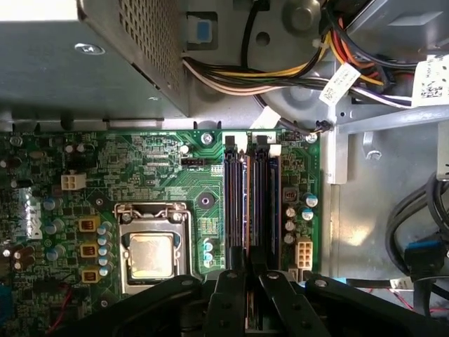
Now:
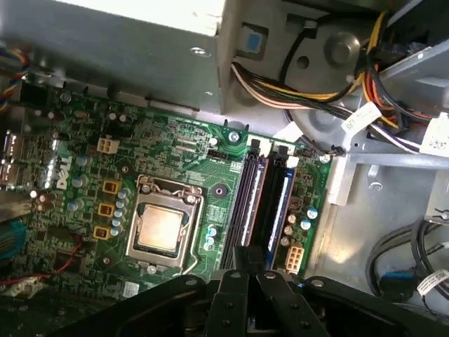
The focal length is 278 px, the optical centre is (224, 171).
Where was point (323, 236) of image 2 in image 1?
[331, 221]
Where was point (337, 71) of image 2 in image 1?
[301, 40]
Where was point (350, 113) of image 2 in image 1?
[326, 81]
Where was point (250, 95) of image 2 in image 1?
[212, 89]
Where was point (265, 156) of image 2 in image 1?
[244, 151]
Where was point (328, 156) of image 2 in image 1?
[314, 134]
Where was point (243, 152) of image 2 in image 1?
[221, 152]
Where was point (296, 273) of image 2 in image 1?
[310, 269]
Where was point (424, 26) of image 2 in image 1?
out of view
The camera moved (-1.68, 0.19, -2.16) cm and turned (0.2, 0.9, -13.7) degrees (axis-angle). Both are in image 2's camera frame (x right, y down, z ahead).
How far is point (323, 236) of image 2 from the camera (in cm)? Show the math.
In image 1: (331, 221)
Lens distortion: small
Without the rotation = (331, 221) rotated by (-0.2, -0.9, 13.7) degrees = (311, 245)
Disparity in x = 311 − 323 = -12 px
Pixels from centre = 311 − 224 = 87 px
Depth = (focal length × move right − pixels from centre × move ahead) / disparity = (278 × (-1.68) − 87 × (-2.16)) / (-12) = (-467.04 − (-187.92)) / (-12) = -279.12 / (-12) = 23.3 cm
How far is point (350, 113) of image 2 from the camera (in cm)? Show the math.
In image 1: (326, 81)
Lens distortion: small
Without the rotation = (326, 81) rotated by (-0.2, -0.9, 13.7) degrees = (339, 109)
Disparity in x = 339 − 350 = -11 px
Pixels from centre = 339 − 224 = 115 px
Depth = (focal length × move right − pixels from centre × move ahead) / disparity = (278 × (-1.68) − 115 × (-2.16)) / (-11) = (-467.04 − (-248.4)) / (-11) = -218.64 / (-11) = 19.9 cm
